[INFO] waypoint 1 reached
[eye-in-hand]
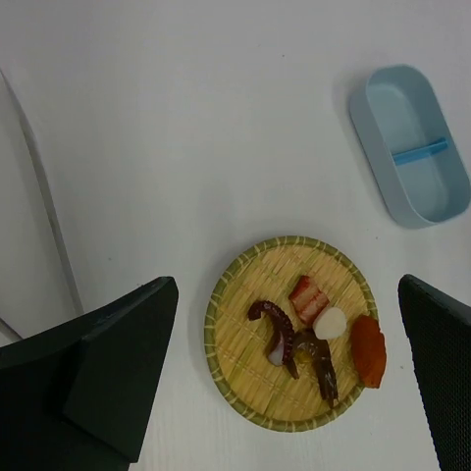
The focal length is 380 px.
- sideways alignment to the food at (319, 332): 3.4 centimetres to the right.
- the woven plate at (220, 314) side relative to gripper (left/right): Left.
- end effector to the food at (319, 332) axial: 8.1 centimetres.
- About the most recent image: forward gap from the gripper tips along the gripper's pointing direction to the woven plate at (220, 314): 8.3 centimetres.
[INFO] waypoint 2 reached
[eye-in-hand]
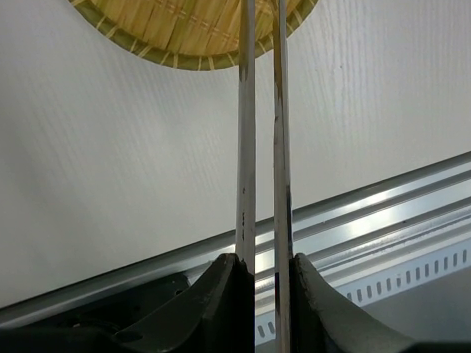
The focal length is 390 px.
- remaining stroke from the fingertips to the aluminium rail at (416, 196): 16.6 centimetres.
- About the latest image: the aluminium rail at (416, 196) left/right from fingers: 14.4 centimetres to the right.
